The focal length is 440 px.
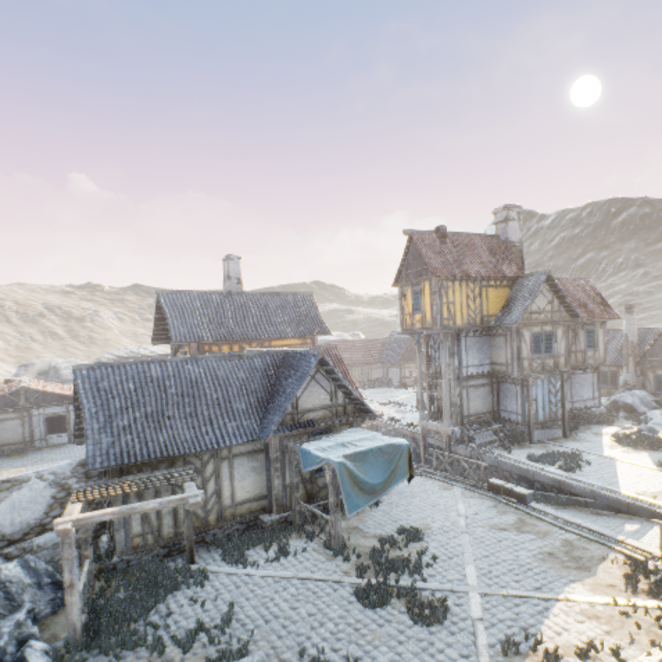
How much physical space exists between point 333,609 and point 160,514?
6.89 m

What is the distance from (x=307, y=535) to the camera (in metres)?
15.2

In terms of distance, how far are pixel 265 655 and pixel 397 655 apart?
9.58 feet

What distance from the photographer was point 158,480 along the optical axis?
13283mm

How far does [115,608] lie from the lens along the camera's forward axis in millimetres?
11830

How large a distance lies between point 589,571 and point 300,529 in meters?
9.27

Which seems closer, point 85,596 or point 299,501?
point 85,596

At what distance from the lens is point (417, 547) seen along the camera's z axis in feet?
45.6

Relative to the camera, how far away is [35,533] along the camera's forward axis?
51.1 ft

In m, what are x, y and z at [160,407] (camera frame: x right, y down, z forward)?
(-5.83, 2.69, 15.89)

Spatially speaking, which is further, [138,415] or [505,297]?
[505,297]

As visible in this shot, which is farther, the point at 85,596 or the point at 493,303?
the point at 493,303

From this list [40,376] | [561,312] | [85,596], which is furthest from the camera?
[40,376]

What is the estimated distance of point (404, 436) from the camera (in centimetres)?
3121

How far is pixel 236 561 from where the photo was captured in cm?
1399

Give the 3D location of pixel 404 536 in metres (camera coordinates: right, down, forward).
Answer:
(2.55, 7.04, 14.72)

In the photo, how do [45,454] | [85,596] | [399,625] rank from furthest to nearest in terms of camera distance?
[45,454], [85,596], [399,625]

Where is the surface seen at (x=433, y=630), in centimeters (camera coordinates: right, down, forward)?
(242, 701, 990)

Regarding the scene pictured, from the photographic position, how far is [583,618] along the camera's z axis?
9.74m

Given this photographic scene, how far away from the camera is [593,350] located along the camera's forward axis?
1097 inches

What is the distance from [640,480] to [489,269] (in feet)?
45.1

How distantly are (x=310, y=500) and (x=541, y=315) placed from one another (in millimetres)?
17285

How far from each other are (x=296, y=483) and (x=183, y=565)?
14.5 feet
